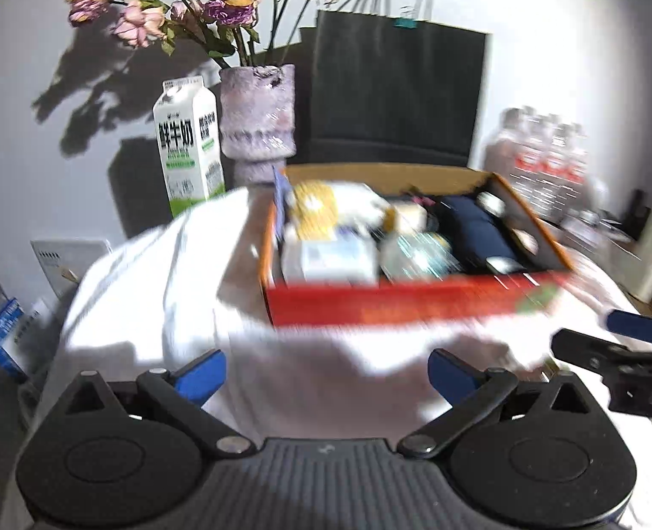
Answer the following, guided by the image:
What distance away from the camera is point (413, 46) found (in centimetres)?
35.8

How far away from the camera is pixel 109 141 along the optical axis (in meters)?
0.56

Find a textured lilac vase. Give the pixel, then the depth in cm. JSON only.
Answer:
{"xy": [257, 116], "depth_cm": 41.6}

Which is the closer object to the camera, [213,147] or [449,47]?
[449,47]

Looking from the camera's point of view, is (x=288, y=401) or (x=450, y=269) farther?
(x=450, y=269)

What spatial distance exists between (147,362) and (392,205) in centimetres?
32.2

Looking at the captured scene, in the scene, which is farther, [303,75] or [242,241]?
[303,75]

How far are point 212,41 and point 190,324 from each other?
377mm

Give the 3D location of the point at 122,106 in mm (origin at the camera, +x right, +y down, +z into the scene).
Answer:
(-430, -339, 513)

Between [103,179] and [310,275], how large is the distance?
2.187 ft

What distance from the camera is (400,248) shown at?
30.3cm

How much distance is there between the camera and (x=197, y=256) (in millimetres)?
312

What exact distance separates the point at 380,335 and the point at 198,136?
35.2cm

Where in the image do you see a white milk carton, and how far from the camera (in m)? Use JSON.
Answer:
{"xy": [189, 142], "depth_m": 0.394}

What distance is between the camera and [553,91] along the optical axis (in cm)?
42.4

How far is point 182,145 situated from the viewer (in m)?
0.40

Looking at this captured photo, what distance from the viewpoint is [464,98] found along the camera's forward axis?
0.38 meters

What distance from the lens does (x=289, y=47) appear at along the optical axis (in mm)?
444

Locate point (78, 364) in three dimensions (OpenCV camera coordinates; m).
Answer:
(-0.225, 0.088, 0.214)
